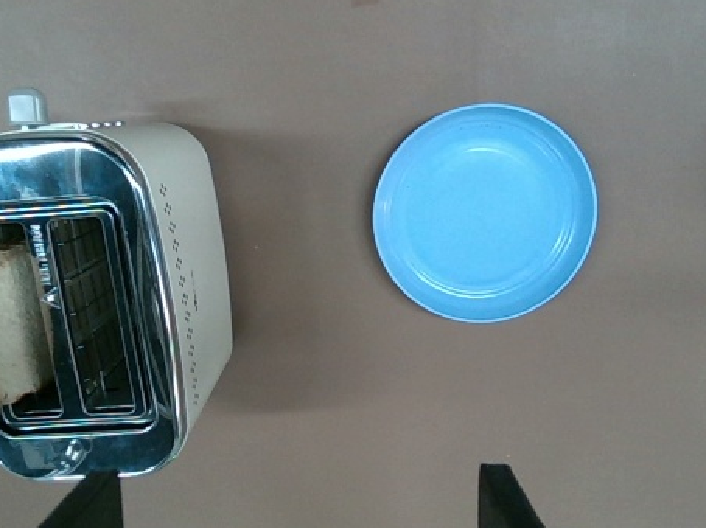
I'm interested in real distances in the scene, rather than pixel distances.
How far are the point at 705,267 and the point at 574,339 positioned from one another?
138 millimetres

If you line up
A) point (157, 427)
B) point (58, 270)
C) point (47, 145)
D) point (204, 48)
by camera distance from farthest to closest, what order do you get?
point (204, 48) > point (157, 427) > point (58, 270) > point (47, 145)

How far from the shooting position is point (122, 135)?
1.307ft

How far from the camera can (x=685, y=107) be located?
0.535 metres

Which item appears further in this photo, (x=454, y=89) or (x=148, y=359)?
(x=454, y=89)

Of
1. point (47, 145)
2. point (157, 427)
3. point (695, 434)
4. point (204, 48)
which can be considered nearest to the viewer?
point (47, 145)

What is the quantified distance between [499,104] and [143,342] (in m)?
0.346

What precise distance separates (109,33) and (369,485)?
20.06 inches

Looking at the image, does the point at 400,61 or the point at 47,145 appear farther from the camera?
the point at 400,61

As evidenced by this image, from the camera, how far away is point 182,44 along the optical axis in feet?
1.720

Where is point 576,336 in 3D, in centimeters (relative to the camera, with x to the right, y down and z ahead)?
(21.8, 7.0, 59.2)

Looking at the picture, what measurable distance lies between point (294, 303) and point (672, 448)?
0.415 metres

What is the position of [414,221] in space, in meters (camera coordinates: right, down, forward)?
(0.056, -0.039, 0.555)

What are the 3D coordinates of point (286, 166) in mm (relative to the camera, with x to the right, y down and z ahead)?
(-61, -89, 551)

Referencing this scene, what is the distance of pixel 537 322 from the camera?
58.9 centimetres

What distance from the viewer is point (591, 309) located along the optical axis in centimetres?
58.5

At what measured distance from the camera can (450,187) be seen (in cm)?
54.8

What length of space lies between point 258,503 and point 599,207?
1.511ft

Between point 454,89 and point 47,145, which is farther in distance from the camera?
point 454,89

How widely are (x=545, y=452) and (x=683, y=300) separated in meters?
0.204

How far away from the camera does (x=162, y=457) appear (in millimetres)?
427

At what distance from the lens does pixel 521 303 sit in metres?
0.565

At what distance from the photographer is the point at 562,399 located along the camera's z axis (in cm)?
61.1
